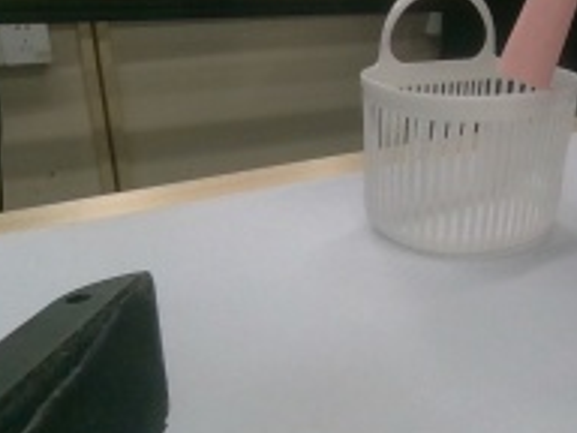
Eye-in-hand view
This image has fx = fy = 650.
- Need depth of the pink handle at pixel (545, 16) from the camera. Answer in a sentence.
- The estimated depth of the pink handle at pixel (545, 16) from the camera is 331 mm.
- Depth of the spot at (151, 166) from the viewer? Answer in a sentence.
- Looking through the camera, the spot at (151, 166) is about 1616 mm away.
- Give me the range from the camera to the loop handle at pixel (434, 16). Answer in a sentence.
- The photo places the loop handle at pixel (434, 16) at a depth of 1633 mm.
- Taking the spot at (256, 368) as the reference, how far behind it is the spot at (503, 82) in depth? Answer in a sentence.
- With the spot at (256, 368) set to zero depth, the spot at (503, 82) sits at 149 mm.
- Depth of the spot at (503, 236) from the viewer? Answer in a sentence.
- The spot at (503, 236) sits 359 mm from the camera.
